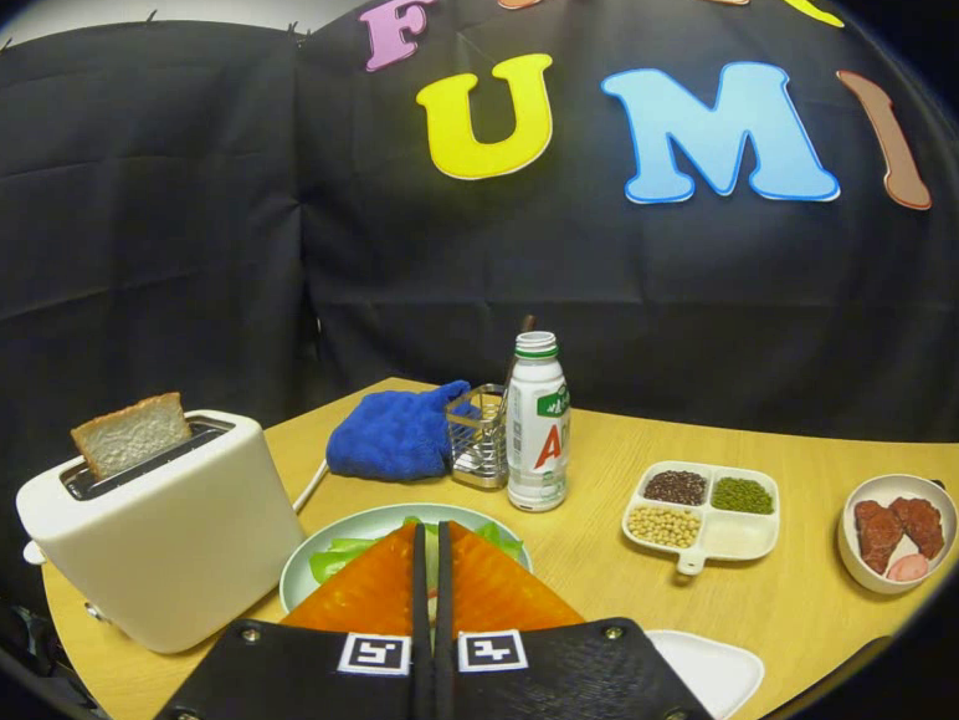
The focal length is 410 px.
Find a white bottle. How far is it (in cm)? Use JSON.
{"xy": [538, 423], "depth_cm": 36.7}
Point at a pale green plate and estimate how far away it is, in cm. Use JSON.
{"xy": [299, 572], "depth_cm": 29.4}
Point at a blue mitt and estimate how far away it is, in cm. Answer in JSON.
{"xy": [393, 432], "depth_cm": 50.4}
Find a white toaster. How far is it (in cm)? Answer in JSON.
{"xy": [163, 529], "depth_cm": 20.2}
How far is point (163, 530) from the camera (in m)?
0.202
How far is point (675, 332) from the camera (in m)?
0.579
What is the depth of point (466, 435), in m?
0.459
